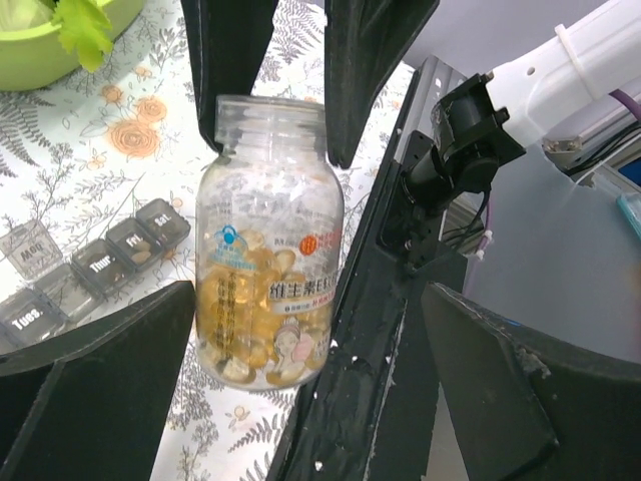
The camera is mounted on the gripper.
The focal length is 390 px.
**Question:** Which way, and how far, should the hand shift sideways to be centered on the bottle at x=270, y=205 in mm?
**Answer:** 11 left

